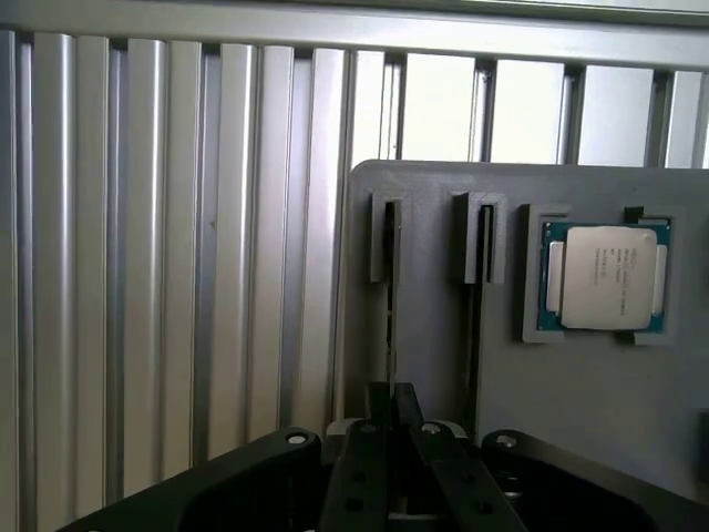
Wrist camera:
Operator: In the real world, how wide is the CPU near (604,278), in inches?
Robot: Approx. 2 inches
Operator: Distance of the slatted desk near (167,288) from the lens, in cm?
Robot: Approx. 20 centimeters
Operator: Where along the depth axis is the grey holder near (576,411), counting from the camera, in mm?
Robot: Approx. 192 millimeters
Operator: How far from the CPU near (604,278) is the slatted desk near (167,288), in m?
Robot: Approx. 0.19 meters
